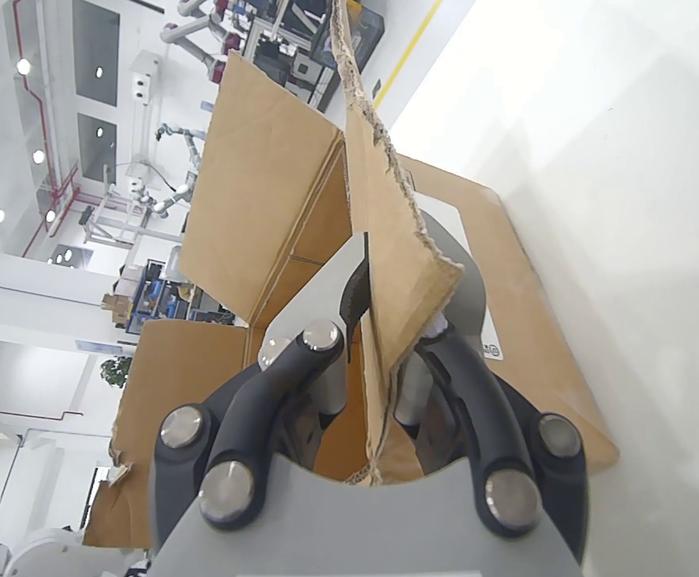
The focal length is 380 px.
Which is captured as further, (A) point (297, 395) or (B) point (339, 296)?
(B) point (339, 296)

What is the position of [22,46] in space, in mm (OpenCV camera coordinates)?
(-4085, -2961, 4353)

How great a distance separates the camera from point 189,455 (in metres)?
0.073

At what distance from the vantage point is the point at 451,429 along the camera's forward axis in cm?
7.9

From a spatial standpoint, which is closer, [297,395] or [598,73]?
[297,395]

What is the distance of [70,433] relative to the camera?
226.65 inches

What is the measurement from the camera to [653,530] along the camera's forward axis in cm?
18.6

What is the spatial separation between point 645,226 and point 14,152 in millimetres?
7149

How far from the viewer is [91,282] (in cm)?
515.1

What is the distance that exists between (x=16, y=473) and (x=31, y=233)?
3333 mm

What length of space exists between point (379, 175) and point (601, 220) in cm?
21.0

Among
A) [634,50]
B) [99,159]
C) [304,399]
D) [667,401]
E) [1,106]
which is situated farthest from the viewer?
[99,159]

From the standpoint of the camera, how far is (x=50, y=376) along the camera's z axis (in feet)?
18.484

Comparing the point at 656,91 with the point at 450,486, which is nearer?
the point at 450,486

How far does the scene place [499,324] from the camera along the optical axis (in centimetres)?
20.5

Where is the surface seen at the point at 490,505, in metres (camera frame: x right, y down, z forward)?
(0.021, 0.033, 0.059)

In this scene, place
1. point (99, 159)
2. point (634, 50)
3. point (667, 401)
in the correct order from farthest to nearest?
point (99, 159) > point (634, 50) > point (667, 401)

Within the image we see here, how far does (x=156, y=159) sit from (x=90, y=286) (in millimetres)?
1973

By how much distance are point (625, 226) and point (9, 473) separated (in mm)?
7443

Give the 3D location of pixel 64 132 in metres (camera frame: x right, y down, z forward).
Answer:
(-4.169, -2.244, 5.382)

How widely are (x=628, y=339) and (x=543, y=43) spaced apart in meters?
0.273

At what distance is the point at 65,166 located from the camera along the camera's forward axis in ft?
18.446

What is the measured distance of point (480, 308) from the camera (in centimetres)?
10.2
